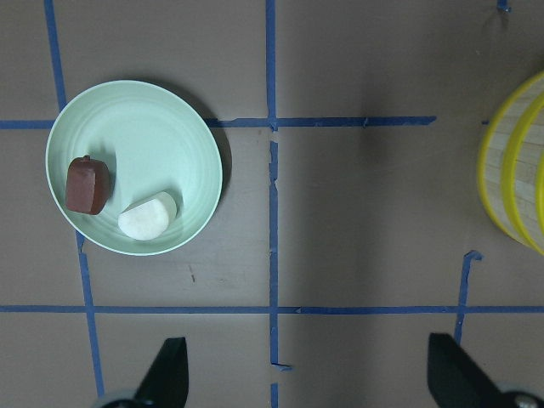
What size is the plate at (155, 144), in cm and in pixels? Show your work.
Actual size ≈ 19.6 cm
Opposite edges: (68, 103), (197, 232)
Size in pixels = √((197 - 68)² + (232 - 103)²) = 182 px
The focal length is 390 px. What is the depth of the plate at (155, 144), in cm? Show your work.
Distance = focal length · actual size / size in pixels = 390 · 19.6 / 182 = 42.0 cm
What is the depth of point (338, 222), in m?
0.479
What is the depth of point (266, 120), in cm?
45.0
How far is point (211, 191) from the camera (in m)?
0.455
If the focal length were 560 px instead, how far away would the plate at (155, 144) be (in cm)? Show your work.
Distance = focal length · actual size / size in pixels = 560 · 19.6 / 182 = 60.3 cm
